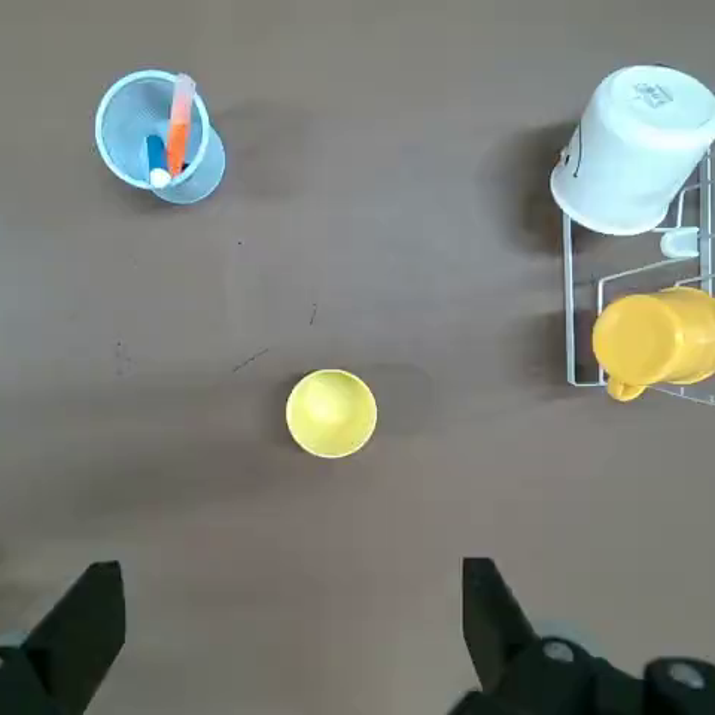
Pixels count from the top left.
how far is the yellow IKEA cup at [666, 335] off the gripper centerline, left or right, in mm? 241 to the right
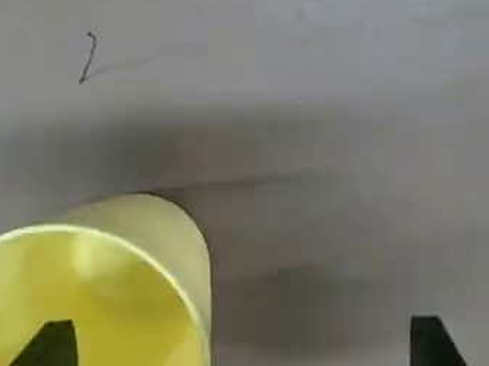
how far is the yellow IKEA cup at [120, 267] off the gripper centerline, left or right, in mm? 55 to the left
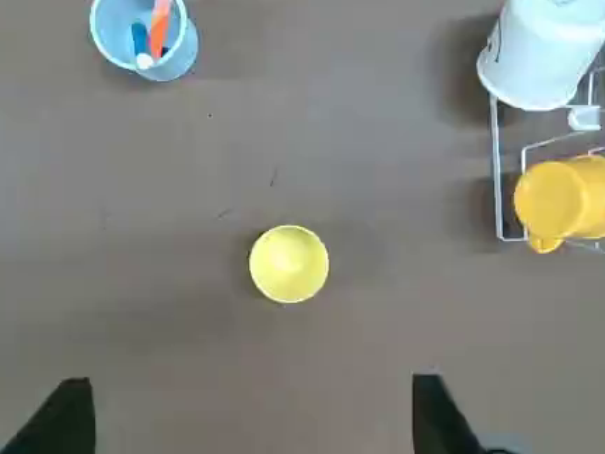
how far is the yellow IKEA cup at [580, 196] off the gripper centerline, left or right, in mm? 244 to the right
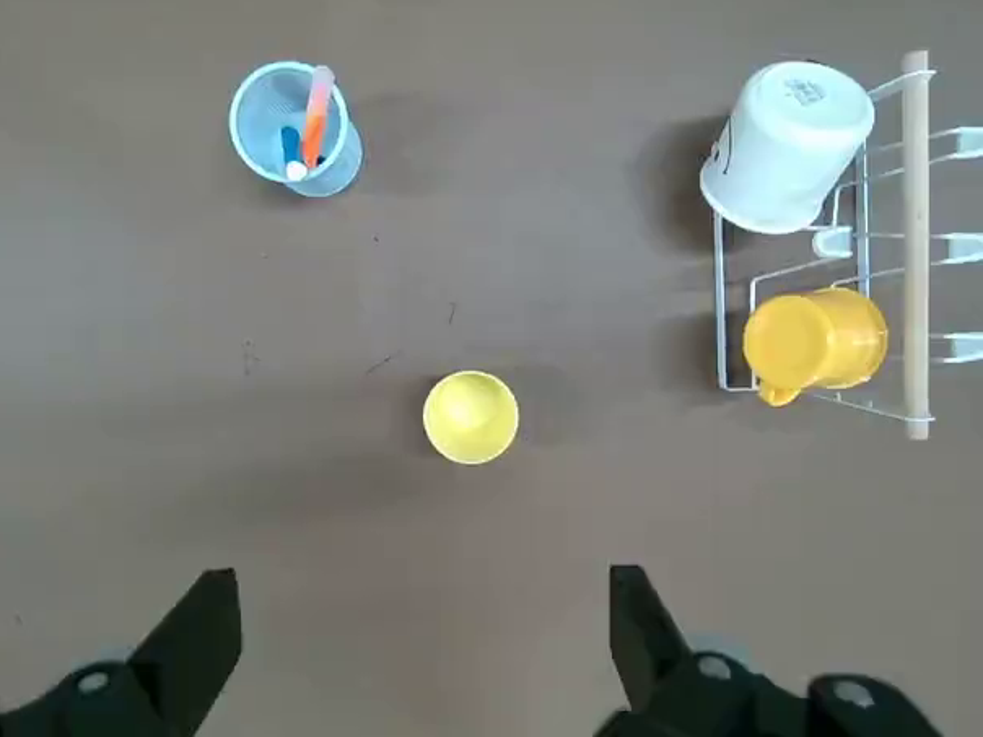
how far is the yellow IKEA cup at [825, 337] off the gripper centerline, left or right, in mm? 249 to the right
